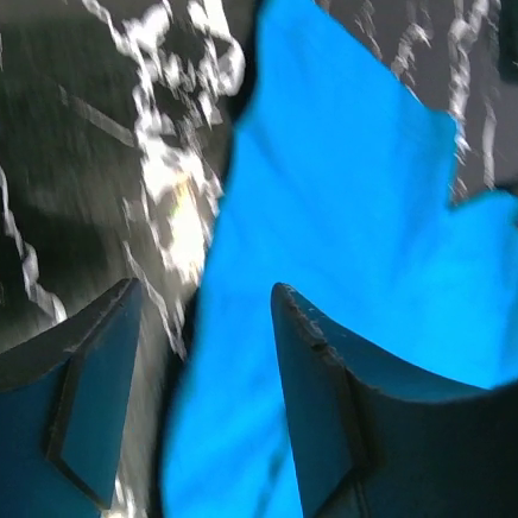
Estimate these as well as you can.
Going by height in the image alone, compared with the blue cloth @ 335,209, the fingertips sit lower.
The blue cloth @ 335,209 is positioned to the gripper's right.
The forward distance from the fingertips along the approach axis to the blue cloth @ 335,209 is 0.084 m.
